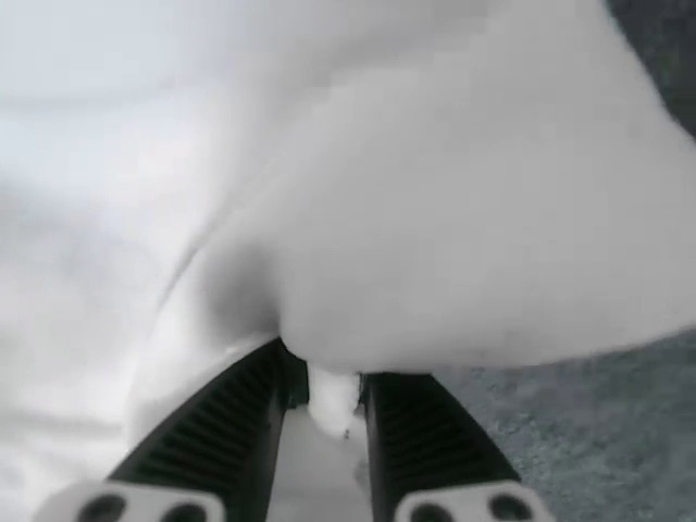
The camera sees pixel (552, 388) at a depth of 13 cm.
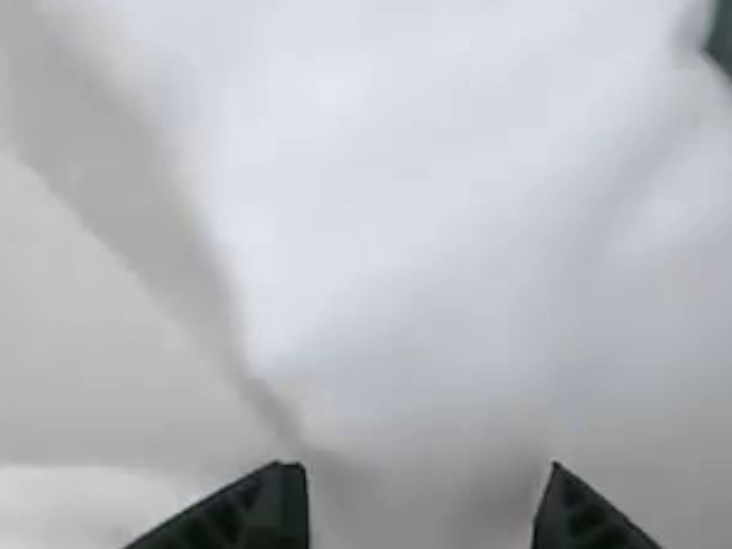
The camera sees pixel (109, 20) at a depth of 12 cm.
